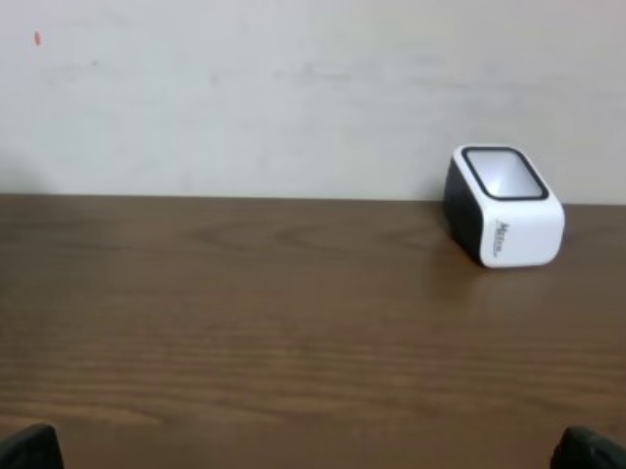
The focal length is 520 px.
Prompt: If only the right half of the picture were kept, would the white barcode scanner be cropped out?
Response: No.

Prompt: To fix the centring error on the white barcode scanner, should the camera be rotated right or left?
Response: Right.

